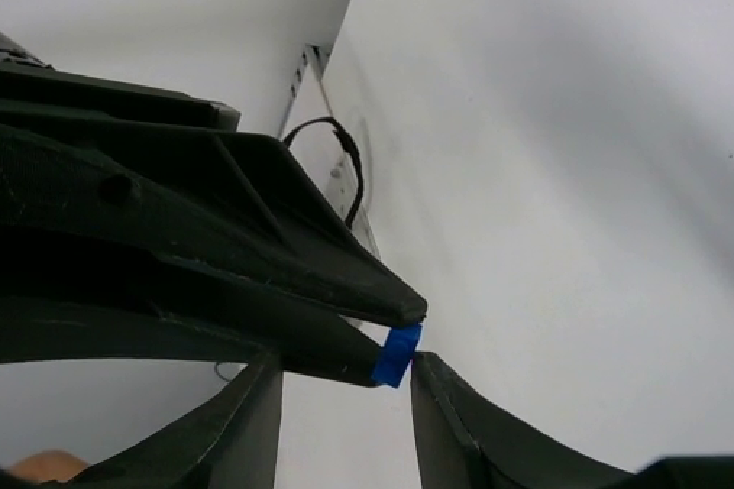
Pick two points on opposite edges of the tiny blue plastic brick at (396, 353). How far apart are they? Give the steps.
Real size ≈ 1.6 cm
Edges: (385, 384), (407, 327)
Size in the image = √((407 − 385)² + (384 − 327)²) = 61 px
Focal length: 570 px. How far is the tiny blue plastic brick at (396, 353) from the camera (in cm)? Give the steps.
Depth = focal length × real size ÷ size in the image = 570 × 1.6 ÷ 61 = 15.0 cm
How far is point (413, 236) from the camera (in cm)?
56.2
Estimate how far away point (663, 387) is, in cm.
31.6
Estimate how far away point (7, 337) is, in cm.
14.0
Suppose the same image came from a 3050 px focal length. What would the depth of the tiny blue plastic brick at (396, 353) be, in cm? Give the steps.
Depth = focal length × real size ÷ size in the image = 3050 × 1.6 ÷ 61 = 80.0 cm
